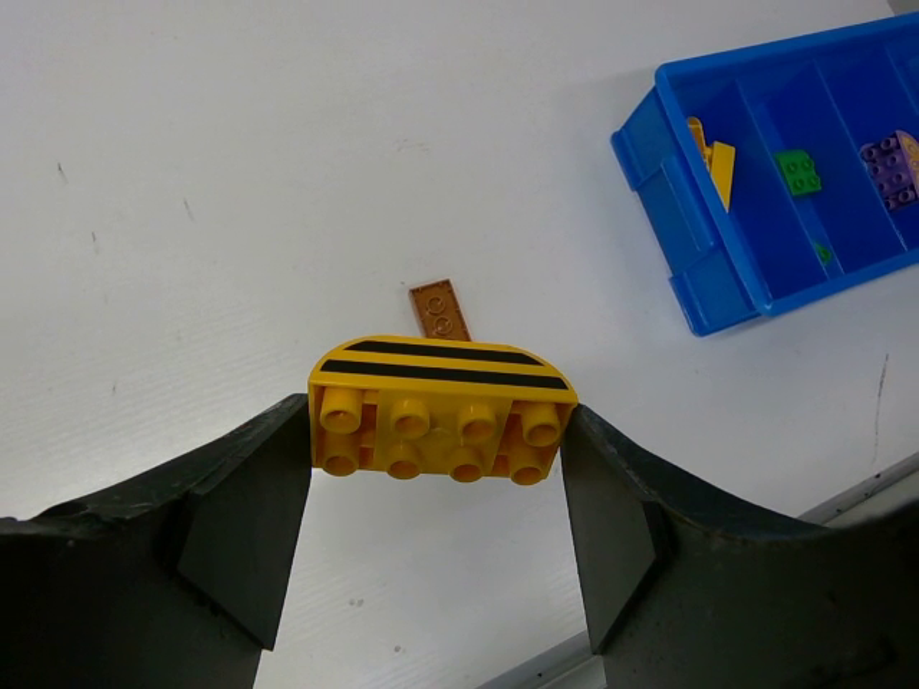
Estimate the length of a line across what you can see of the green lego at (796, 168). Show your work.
True size ≈ 4.1 cm
Edge pixels: (791, 151), (806, 194)
Size in pixels = sqrt((806 - 791)^2 + (194 - 151)^2) = 46 px
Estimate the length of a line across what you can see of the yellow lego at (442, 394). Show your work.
True size ≈ 3.4 cm
Edge pixels: (439, 473), (445, 341)
Size in pixels = sqrt((445 - 439)^2 + (473 - 341)^2) = 132 px
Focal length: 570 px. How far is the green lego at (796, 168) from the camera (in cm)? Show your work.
Distance from the camera = focal length * true size / size in pixels = 570 * 4.1 / 46 = 50.8 cm
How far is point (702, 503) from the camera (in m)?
0.080
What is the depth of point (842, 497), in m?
0.459
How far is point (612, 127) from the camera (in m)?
0.485
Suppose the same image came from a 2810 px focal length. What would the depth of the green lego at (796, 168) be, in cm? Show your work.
Distance from the camera = focal length * true size / size in pixels = 2810 * 4.1 / 46 = 250.5 cm
